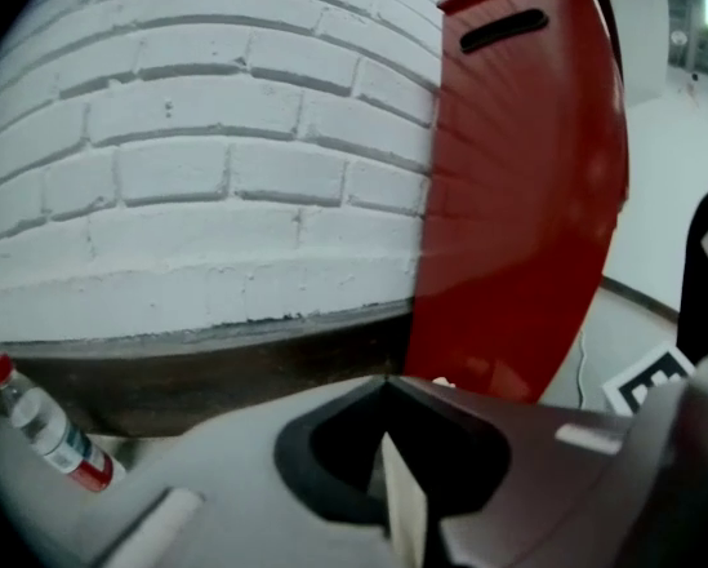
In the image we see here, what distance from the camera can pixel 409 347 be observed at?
298 millimetres

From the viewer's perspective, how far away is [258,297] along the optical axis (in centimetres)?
20.4

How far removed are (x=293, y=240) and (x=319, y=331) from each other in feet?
0.352

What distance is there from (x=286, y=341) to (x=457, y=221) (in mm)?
249

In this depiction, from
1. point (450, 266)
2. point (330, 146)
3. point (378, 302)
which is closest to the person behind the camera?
point (330, 146)

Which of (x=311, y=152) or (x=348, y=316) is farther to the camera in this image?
(x=348, y=316)

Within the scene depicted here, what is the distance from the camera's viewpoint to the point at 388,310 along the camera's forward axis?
27.3 cm

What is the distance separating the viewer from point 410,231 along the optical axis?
26.5 centimetres

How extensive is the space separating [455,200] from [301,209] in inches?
7.34

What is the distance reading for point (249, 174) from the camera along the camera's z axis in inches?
6.45

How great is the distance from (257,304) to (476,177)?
0.289 meters

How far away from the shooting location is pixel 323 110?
166mm

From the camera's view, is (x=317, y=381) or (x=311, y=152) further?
(x=317, y=381)

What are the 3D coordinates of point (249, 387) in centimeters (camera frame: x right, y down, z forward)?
(-12.7, 12.4, 20.6)

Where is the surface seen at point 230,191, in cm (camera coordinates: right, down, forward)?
(-12.0, -8.7, 16.2)

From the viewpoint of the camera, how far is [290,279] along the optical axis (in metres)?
0.214

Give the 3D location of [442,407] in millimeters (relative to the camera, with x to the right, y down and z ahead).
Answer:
(35, 50, 66)

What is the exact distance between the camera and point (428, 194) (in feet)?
0.831

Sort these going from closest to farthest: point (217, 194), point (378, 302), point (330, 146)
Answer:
point (217, 194) → point (330, 146) → point (378, 302)

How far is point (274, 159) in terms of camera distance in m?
0.168

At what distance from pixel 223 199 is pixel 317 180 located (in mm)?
97

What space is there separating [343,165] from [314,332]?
0.194m

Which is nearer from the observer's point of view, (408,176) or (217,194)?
(217,194)
